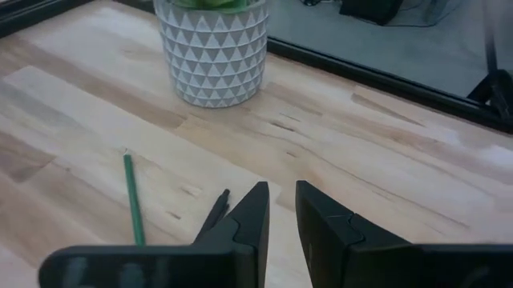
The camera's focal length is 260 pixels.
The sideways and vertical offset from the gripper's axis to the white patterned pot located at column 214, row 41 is 5.6 cm left and 6.2 cm up.
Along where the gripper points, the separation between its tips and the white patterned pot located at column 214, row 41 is 19.7 cm.
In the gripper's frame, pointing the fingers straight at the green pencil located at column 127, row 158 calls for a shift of 15.5 cm left and 6.0 cm down.
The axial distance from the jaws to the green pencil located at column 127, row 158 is 16.7 cm.
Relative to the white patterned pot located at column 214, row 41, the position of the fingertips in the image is lower.
